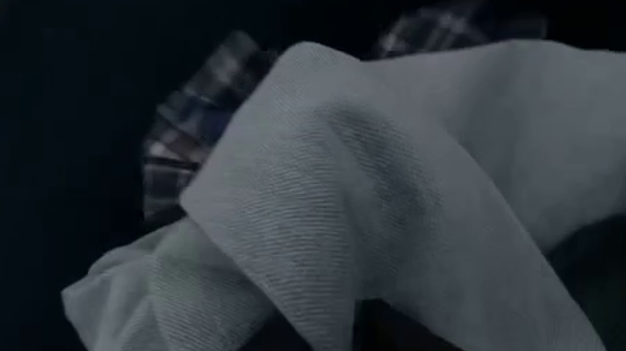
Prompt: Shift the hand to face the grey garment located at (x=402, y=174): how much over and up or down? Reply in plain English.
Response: That's 1.2cm right and 3.6cm up.

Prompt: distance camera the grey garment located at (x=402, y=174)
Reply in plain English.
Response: The grey garment located at (x=402, y=174) sits about 9.5cm away.

